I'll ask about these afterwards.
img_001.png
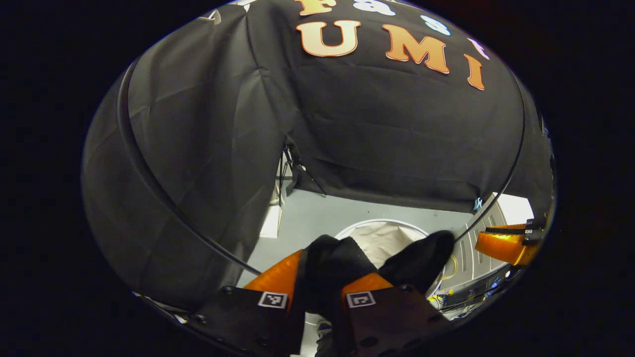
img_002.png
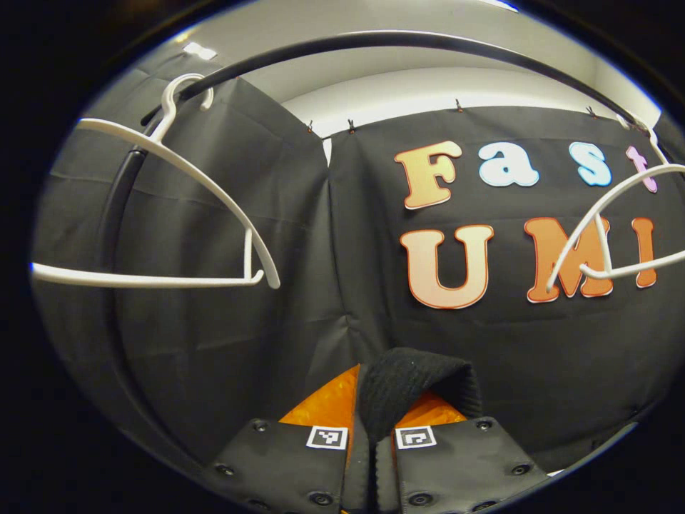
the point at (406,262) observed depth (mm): 788
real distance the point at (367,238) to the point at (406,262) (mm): 208
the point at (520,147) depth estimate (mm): 555
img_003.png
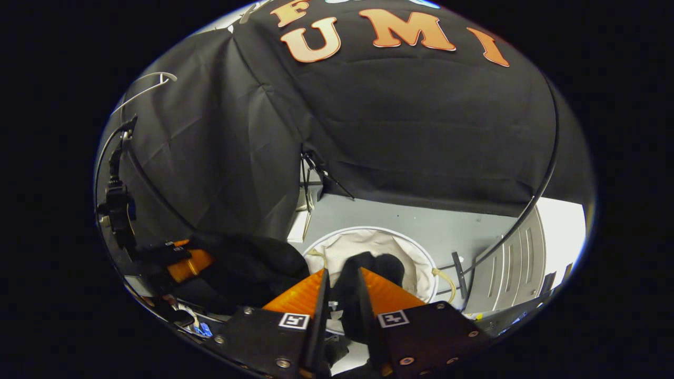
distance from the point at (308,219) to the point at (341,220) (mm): 239
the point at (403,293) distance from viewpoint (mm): 94
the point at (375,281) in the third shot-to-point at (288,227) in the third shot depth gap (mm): 1043
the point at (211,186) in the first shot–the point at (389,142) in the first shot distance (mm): 878
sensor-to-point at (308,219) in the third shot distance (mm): 1147
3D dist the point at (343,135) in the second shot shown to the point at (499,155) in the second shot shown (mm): 773
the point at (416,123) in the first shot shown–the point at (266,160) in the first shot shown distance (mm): 827
